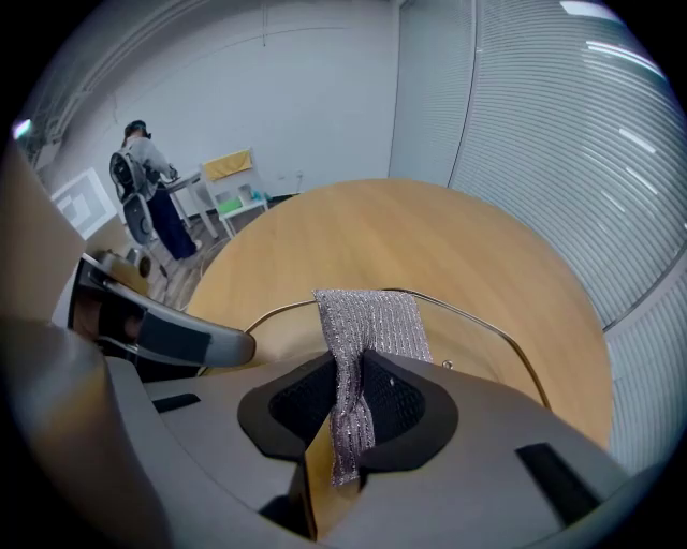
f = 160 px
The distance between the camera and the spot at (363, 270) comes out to 24.9 centimetres.
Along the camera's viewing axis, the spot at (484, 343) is 16.6 centimetres out.
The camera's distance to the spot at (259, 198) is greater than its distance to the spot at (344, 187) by 61.3 centimetres.
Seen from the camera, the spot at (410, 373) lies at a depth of 7.0 centimetres.
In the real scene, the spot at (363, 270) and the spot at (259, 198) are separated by 126.5 centimetres, point to point.
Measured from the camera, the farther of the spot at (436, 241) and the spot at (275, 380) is the spot at (436, 241).
